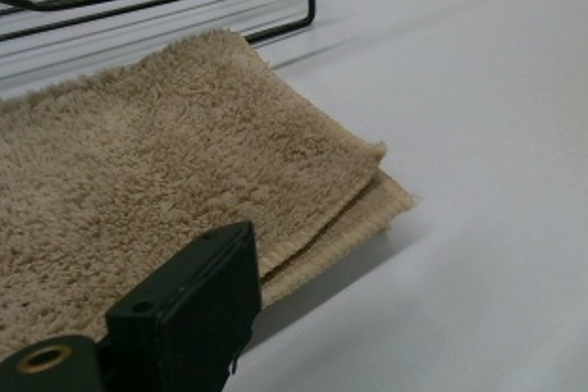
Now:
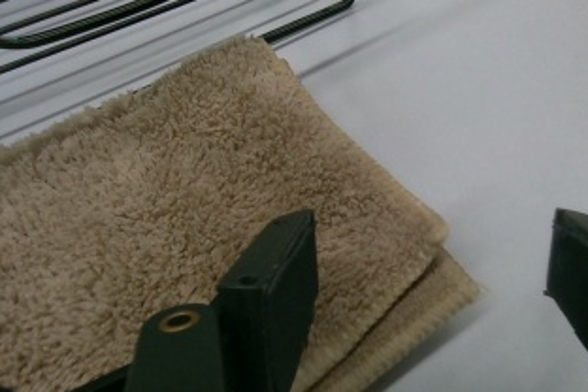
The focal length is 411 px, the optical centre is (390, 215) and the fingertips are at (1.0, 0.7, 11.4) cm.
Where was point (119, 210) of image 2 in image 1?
[108, 147]
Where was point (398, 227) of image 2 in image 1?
[348, 158]
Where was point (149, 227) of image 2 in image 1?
[135, 160]
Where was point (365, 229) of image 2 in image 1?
[321, 163]
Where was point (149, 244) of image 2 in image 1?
[134, 172]
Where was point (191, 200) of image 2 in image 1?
[173, 140]
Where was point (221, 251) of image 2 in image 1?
[198, 177]
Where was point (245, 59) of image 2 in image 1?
[223, 44]
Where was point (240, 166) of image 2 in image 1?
[216, 118]
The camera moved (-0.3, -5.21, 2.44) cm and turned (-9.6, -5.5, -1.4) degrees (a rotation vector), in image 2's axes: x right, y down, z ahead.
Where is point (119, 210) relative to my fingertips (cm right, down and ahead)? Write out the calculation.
In image 1: (108, 147)
Lens distortion: small
Corrected for the turn = (108, 147) rotated by (9.6, 5.5, 1.4) degrees = (155, 73)
Disparity in y = 73 − 210 = -137 px
Pixels from centre = 73 − 215 = -142 px
Depth = (focal length × move down − pixels from centre × move ahead) ÷ disparity = (411 × (-5.21) − (-142) × 2.44) ÷ (-137) = (-2141.31 − (-346.48)) ÷ (-137) = -1794.83 ÷ (-137) = 13.1 cm
Right of the camera = (x − centre x) × depth ÷ focal length = (119 − 390) × 13.1 ÷ 411 = -8.6 cm
Down from the camera = (y − centre y) × depth ÷ focal length = (210 − 215) × 13.1 ÷ 411 = -0.2 cm
From the fingertips = (right, down, depth) − fingertips = (-8.6, -0.2, 13.1) − (1.0, 0.7, 11.4) = (-9.6, -0.9, 1.7) cm
Would the fingertips close on that exact spot? no
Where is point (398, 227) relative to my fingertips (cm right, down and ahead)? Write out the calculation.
In image 1: (348, 158)
Lens distortion: small
Corrected for the turn = (348, 158) rotated by (9.6, 5.5, 1.4) degrees = (389, 85)
Disparity in y = 85 − 227 = -142 px
Pixels from centre = 85 − 215 = -130 px
Depth = (focal length × move down − pixels from centre × move ahead) ÷ disparity = (411 × (-5.21) − (-130) × 2.44) ÷ (-142) = (-2141.31 − (-317.2)) ÷ (-142) = -1824.11 ÷ (-142) = 12.8 cm
Right of the camera = (x − centre x) × depth ÷ focal length = (398 − 390) × 12.8 ÷ 411 = 0.2 cm
Down from the camera = (y − centre y) × depth ÷ focal length = (227 − 215) × 12.8 ÷ 411 = 0.4 cm
From the fingertips = (right, down, depth) − fingertips = (0.2, 0.4, 12.8) − (1.0, 0.7, 11.4) = (-0.8, -0.3, 1.4) cm
Would the fingertips close on that exact spot? maybe
